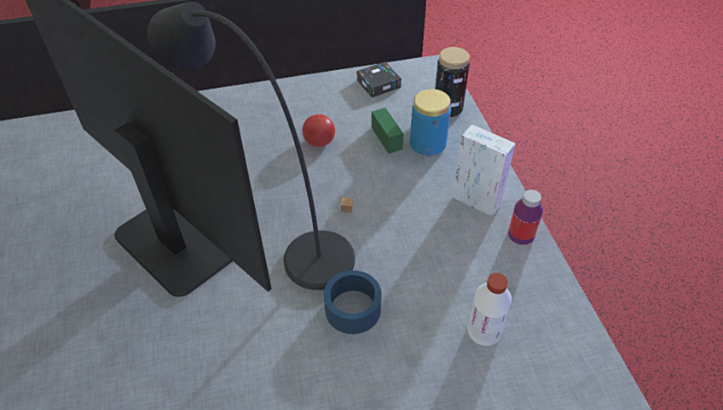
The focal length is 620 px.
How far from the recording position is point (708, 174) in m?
2.124

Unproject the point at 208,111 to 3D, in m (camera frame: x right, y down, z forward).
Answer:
(-0.181, -0.110, 0.732)

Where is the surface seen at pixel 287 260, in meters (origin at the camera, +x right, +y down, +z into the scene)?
(-0.133, 0.101, 1.116)

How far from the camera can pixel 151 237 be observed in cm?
116.5

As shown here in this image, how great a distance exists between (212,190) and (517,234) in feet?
1.870

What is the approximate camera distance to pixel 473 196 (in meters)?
1.201

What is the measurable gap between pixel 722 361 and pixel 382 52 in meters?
1.250

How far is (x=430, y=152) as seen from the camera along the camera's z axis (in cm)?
130.6

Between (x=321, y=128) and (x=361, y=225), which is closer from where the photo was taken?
(x=361, y=225)

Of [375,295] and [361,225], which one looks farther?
[361,225]

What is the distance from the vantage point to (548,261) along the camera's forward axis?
1.133m

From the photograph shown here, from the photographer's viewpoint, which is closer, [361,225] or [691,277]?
[361,225]

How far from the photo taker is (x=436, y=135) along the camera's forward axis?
127.3 centimetres

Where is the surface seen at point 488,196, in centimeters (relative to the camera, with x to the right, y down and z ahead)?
(24.0, -1.7, 117.5)

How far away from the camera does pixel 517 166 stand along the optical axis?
7.083 ft

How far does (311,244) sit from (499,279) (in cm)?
36.6

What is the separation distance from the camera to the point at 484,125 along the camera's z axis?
138.4 cm

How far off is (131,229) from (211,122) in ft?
1.726

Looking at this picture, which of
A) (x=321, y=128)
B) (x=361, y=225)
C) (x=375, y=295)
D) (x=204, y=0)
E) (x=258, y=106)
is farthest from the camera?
(x=204, y=0)

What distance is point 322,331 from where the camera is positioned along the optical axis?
40.93 inches

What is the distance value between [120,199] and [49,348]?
1.096 ft

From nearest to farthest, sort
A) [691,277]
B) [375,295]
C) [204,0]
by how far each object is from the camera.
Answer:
[375,295] → [204,0] → [691,277]

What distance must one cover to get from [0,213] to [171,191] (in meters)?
0.448
